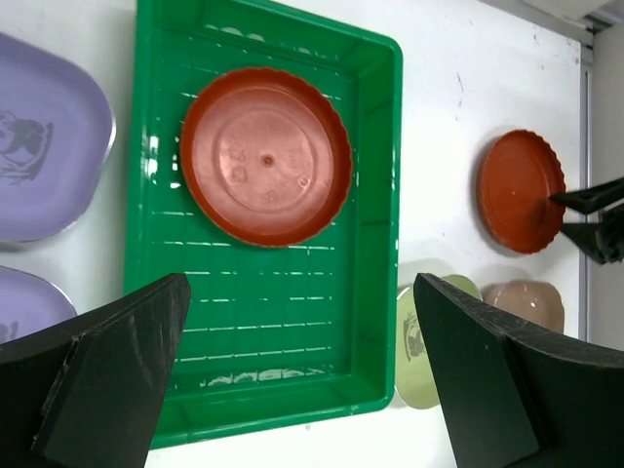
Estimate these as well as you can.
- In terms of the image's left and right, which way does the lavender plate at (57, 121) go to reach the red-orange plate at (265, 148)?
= right
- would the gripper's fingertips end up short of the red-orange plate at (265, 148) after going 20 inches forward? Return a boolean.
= false
